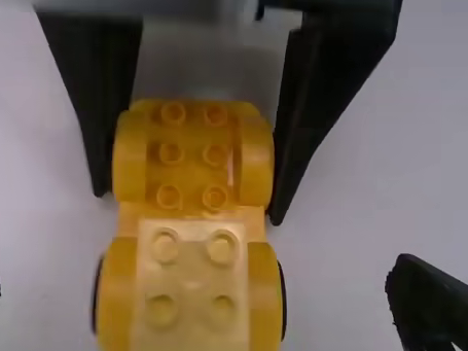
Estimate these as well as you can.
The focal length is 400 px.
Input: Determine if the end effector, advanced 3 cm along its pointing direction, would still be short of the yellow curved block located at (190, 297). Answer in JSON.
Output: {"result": false}
